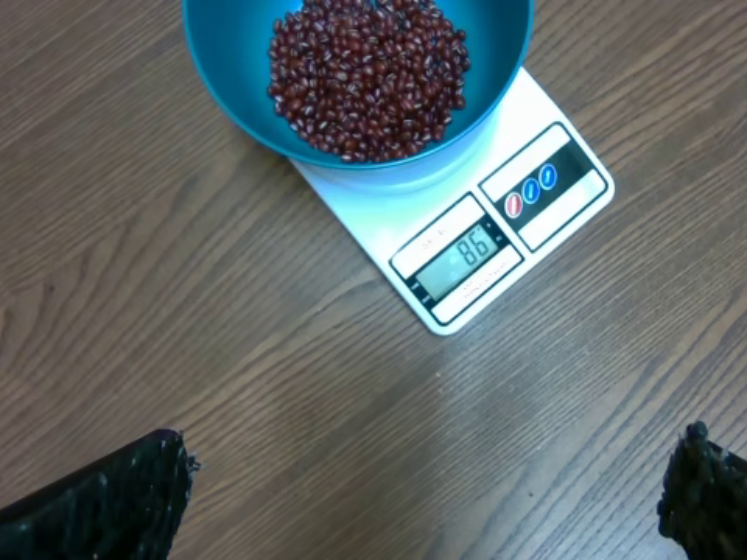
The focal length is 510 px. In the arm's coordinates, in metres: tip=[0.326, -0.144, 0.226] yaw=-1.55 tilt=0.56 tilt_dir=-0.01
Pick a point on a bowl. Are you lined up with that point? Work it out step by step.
Bowl: at (505, 70)
Where the gripper would land: (425, 372)
Offset right in the picture ≈ 0.037 m
Offset up in the picture ≈ 0.158 m
Picture right, in the arm's axes = (cos(yaw), sin(yaw)) = (cos(-1.55), sin(-1.55)) = (0.021, -1.000)
Picture up, in the arm's axes = (-sin(yaw), cos(yaw)) = (1.000, 0.021)
Move = offset right × picture right + offset up × picture up = 0.037 × (0.021, -1.000) + 0.158 × (1.000, 0.021) = (0.159, -0.034) m
New position = tip + move = (0.326, -0.144) + (0.159, -0.034) = (0.485, -0.178) m
Distance to move = √(0.159² + (-0.034)²) = 0.163 m
Lined up (within 0.02 m)? 0.163 ≥ 0.02, so no
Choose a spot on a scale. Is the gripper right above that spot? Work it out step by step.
Scale: at (567, 171)
Where the gripper would land: (425, 372)
Offset right in the picture ≈ 0.088 m
Offset up in the picture ≈ 0.128 m
Picture right, in the arm's axes = (cos(yaw), sin(yaw)) = (cos(-1.55), sin(-1.55)) = (0.021, -1.000)
Picture up, in the arm's axes = (-sin(yaw), cos(yaw)) = (1.000, 0.021)
Move = offset right × picture right + offset up × picture up = 0.088 × (0.021, -1.000) + 0.128 × (1.000, 0.021) = (0.130, -0.085) m
New position = tip + move = (0.326, -0.144) + (0.130, -0.085) = (0.456, -0.229) m
Distance to move = √(0.130² + (-0.085)²) = 0.155 m
Lined up (within 0.02 m)? 0.155 ≥ 0.02, so no
